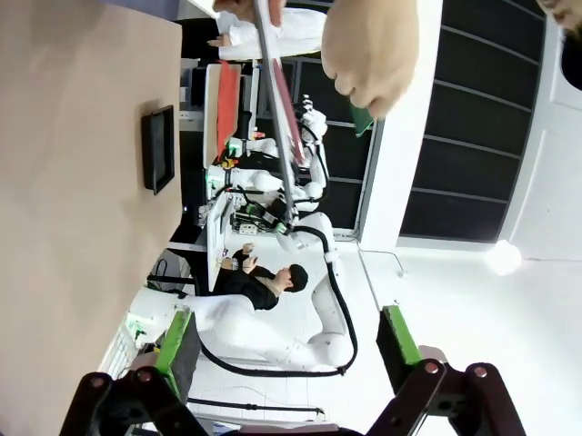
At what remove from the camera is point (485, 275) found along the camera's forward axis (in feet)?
15.997

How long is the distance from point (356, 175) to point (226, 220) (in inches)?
123.25

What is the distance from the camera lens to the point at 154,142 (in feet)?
2.105

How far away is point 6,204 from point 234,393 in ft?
10.510

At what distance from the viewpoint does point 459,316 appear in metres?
4.052

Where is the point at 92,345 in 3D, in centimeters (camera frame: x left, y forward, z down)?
(34.0, 46.6, 21.0)

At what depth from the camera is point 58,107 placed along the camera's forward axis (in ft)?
1.105

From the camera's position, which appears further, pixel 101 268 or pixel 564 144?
pixel 564 144

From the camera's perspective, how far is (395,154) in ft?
15.485

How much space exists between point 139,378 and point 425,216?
5905 mm

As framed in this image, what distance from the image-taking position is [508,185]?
16.969 feet

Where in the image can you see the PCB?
[361, 119]

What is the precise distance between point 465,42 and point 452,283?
3790mm

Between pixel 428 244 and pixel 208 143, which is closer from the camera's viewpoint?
pixel 208 143

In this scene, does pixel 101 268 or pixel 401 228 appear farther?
pixel 401 228

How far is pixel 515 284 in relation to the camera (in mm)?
4643

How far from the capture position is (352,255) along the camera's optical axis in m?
5.271

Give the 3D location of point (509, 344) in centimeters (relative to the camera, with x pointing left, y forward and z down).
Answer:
(-292.5, 350.6, 162.8)
